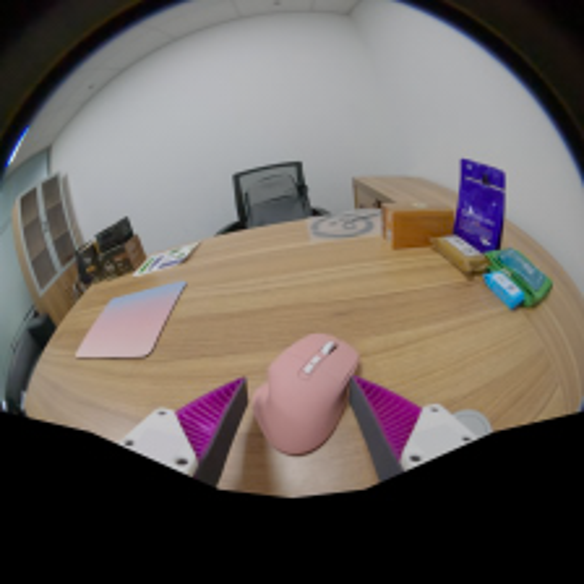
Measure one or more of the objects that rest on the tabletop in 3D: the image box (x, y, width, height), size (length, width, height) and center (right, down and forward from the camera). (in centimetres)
1. pink computer mouse: [253, 334, 104, 120]; [10.5, 7.1, 4.5]; [1.6, 8.5, 17.9] cm

